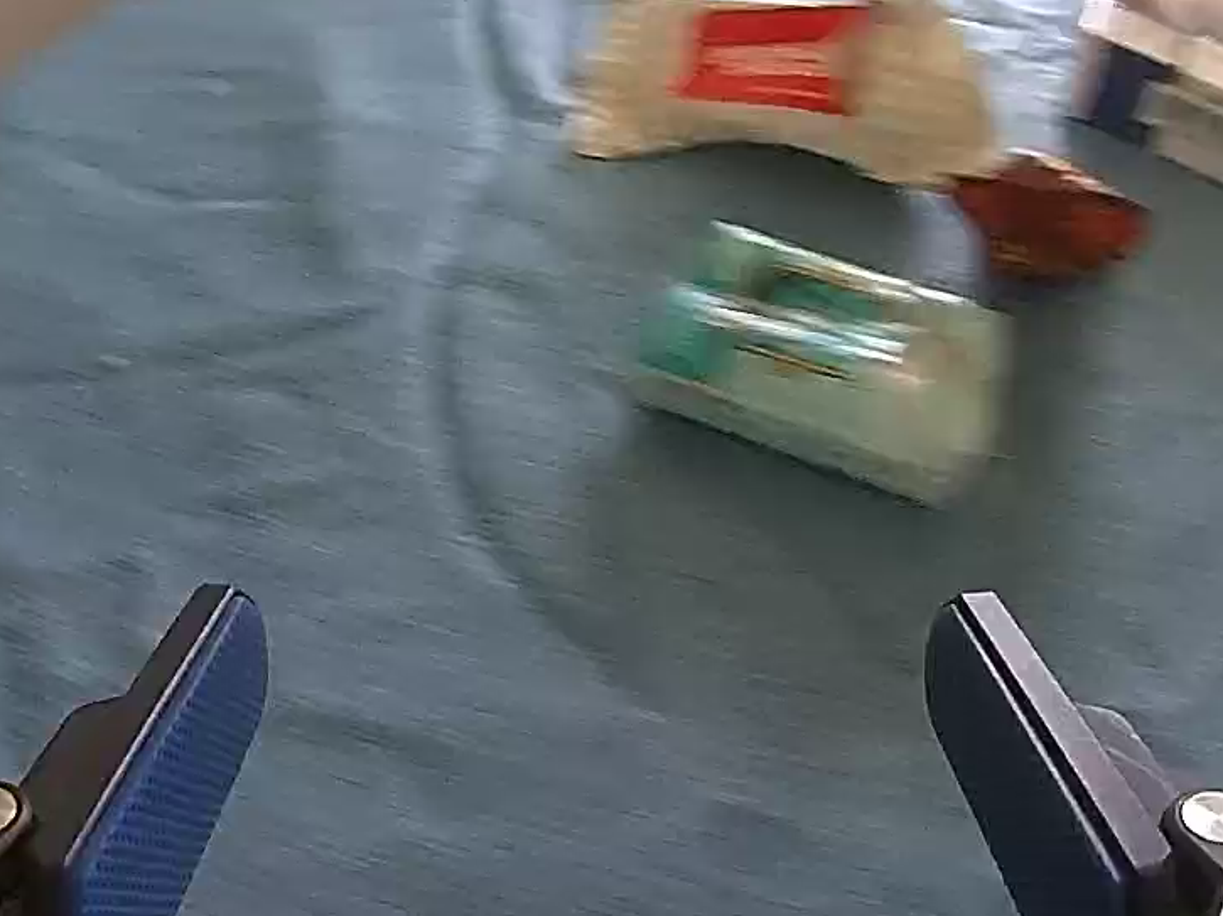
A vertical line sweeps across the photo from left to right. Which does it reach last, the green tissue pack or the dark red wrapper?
The dark red wrapper.
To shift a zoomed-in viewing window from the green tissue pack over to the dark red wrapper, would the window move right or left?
Right.
